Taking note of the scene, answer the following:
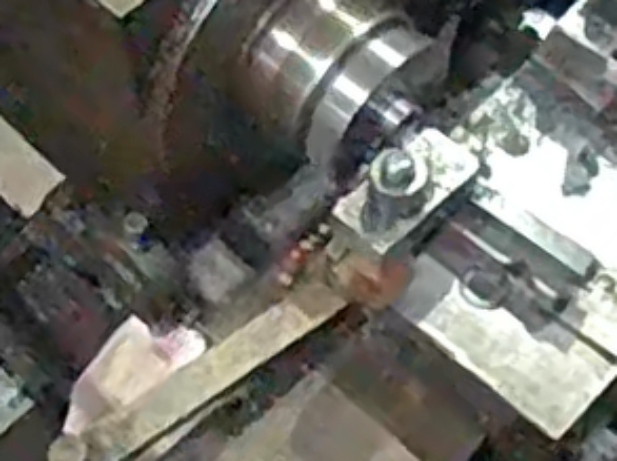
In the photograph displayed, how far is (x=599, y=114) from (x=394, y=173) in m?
0.12

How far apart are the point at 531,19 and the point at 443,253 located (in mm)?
112

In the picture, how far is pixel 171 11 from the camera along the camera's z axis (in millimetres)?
426

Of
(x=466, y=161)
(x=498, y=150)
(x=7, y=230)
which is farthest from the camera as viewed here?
(x=7, y=230)

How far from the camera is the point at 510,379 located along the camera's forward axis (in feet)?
1.48

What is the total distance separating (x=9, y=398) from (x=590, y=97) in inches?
15.30

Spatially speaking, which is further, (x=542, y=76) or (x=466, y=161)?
(x=542, y=76)

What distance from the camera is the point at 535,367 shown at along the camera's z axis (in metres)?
0.45

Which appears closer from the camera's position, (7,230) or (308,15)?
(308,15)

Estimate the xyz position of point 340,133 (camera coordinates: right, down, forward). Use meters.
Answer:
(0.012, -0.038, 0.464)

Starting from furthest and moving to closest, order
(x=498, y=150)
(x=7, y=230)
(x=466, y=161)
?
(x=7, y=230) > (x=498, y=150) > (x=466, y=161)

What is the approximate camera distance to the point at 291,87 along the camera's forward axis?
1.533ft

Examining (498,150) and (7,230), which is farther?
(7,230)

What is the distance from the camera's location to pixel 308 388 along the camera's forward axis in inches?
19.32

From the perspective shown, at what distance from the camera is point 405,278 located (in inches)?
18.62

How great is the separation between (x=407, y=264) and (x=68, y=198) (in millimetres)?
287

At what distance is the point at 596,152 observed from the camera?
500 millimetres

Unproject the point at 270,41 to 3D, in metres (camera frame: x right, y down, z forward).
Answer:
(-0.015, -0.075, 0.465)

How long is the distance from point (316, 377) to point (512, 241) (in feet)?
0.32

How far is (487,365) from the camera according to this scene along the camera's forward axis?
455mm

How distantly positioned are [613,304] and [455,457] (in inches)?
3.27

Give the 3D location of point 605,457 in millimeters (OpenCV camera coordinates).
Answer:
(118, 90, 500)

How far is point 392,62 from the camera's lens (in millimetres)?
461
